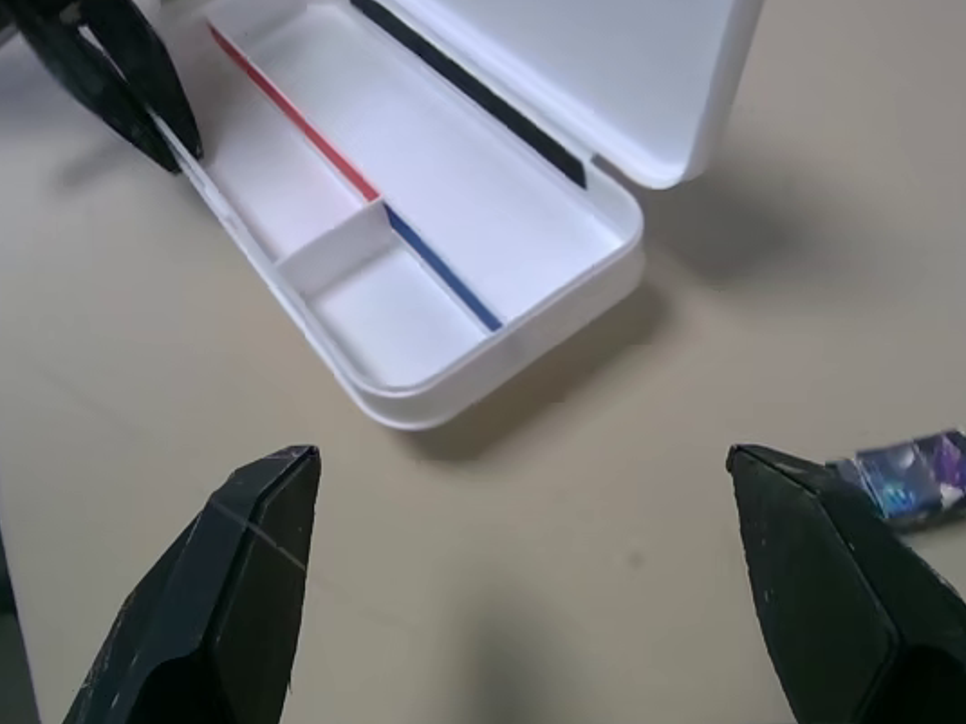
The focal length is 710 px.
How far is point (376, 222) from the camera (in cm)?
21.3
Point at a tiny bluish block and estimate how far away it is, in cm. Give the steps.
Location: (925, 475)
Edge pixels: (903, 442), (931, 520)
Apparent span = sqrt((931 - 903)**2 + (520 - 442)**2) = 83 px
True span ~ 1.7 cm
Depth = focal length * true span / apparent span = 710 * 1.7 / 83 = 14.5 cm
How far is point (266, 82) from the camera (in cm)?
26.0
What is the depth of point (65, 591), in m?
0.18
